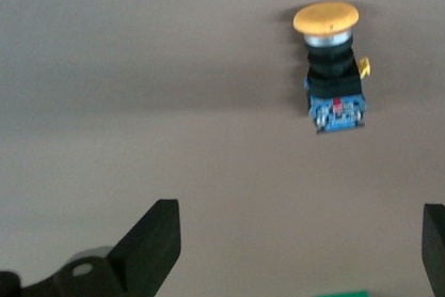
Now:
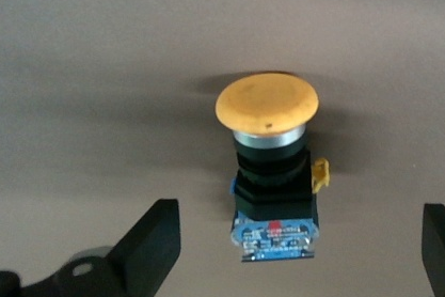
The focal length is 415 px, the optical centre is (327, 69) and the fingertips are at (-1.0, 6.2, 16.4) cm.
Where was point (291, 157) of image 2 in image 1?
[344, 52]
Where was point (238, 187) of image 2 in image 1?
[310, 78]
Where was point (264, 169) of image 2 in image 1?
[327, 61]
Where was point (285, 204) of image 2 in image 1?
[342, 85]
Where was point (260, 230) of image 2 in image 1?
[328, 106]
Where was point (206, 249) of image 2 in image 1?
[287, 138]
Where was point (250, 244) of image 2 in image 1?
[321, 119]
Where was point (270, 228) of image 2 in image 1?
[334, 104]
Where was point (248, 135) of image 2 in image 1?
[316, 37]
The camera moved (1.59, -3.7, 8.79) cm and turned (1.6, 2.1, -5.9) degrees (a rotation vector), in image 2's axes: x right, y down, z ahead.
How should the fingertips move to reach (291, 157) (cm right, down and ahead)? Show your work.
Same point in image 1: (344, 52)
Lens distortion: small
Corrected for the turn = (344, 52) rotated by (-1.6, -2.1, 5.9) degrees = (330, 65)
Disparity in y = 65 − 157 = -92 px
Pixels from centre = 65 − 69 = -4 px
Depth = (focal length × move down − pixels from centre × move ahead) ÷ disparity = (415 × (-3.7) − (-4) × 8.79) ÷ (-92) = (-1535.5 − (-35.16)) ÷ (-92) = -1500.34 ÷ (-92) = 16.3 cm
Right of the camera = (x − centre x) × depth ÷ focal length = (291 − 327) × 16.3 ÷ 415 = -1.4 cm
Down from the camera = (y − centre y) × depth ÷ focal length = (157 − 69) × 16.3 ÷ 415 = 3.5 cm
From the fingertips = (right, down, depth) − fingertips = (-1.4, 3.5, 16.3) − (-1.0, 6.2, 16.4) = (-0.4, -2.7, -0.1) cm
Would the fingertips close on that exact spot? no
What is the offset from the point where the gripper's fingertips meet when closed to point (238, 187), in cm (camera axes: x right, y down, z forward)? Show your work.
Same point in image 1: (310, 78)
Lens distortion: small
Corrected for the turn = (310, 78) rotated by (-1.6, -2.1, 5.9) degrees = (293, 87)
Disparity in y = 87 − 187 = -100 px
Pixels from centre = 87 − 69 = 18 px
Depth = (focal length × move down − pixels from centre × move ahead) ÷ disparity = (415 × (-3.7) − 18 × 8.79) ÷ (-100) = (-1535.5 − 158.22) ÷ (-100) = -1693.72 ÷ (-100) = 16.9 cm
Right of the camera = (x − centre x) × depth ÷ focal length = (238 − 327) × 16.9 ÷ 415 = -3.6 cm
Down from the camera = (y − centre y) × depth ÷ focal length = (187 − 69) × 16.9 ÷ 415 = 4.8 cm
From the fingertips = (right, down, depth) − fingertips = (-3.6, 4.8, 16.9) − (-1.0, 6.2, 16.4) = (-2.6, -1.4, 0.5) cm
Would the fingertips close on that exact spot? maybe
